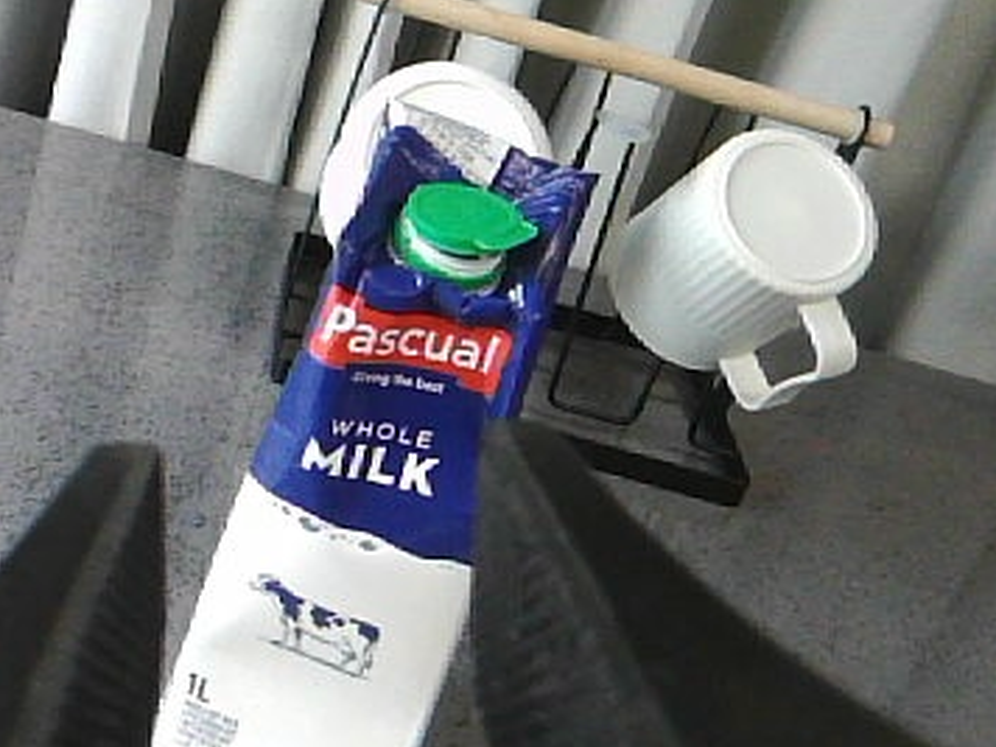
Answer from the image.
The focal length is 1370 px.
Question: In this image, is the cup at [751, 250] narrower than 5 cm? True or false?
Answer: false

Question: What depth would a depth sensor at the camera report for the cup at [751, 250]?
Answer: roughly 55.9 cm

